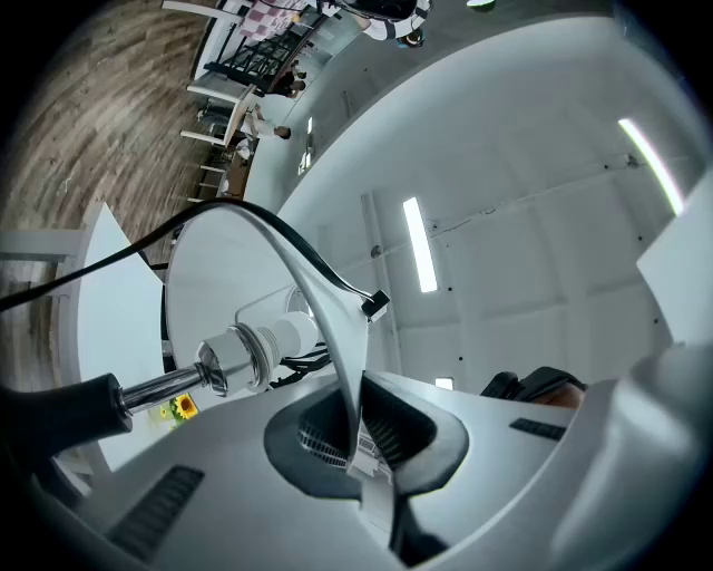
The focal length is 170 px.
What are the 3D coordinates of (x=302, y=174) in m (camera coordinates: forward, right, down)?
(2.906, -1.133, -2.266)

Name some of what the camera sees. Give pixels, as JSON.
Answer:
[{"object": "bulb socket", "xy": [251, 351]}, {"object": "black cord", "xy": [134, 251]}, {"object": "shade", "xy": [323, 323]}]

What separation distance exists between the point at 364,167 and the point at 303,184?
1.246 m

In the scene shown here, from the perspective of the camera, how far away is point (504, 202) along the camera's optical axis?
1.809 metres

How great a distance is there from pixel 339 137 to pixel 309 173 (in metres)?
0.874

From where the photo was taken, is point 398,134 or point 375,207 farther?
point 375,207

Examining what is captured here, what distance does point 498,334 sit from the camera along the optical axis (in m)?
1.838

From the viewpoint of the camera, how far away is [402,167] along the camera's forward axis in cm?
282.9

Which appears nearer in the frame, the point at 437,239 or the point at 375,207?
the point at 437,239

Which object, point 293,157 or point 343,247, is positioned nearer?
point 343,247

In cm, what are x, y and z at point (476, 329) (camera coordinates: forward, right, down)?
(203.8, 163.2, 58.6)

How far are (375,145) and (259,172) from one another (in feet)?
12.785

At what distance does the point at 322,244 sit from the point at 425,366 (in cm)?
366.8

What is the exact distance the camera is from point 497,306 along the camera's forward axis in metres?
1.883

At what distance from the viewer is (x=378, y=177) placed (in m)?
3.069

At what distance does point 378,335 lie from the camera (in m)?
2.958

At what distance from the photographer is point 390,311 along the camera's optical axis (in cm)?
282.2

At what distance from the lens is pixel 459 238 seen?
225.3 centimetres
